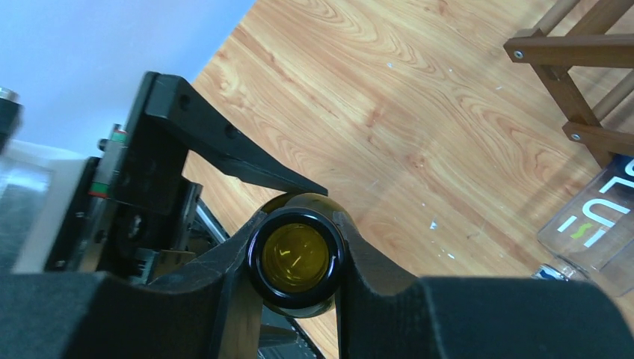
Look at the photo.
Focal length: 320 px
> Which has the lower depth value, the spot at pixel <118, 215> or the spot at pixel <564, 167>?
The spot at pixel <118, 215>
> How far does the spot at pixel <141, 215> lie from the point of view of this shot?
17.1 cm
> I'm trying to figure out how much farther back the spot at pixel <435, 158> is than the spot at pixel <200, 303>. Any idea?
35.7 cm
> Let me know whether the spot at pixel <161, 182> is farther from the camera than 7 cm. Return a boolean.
True
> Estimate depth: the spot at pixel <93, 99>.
54.6 cm
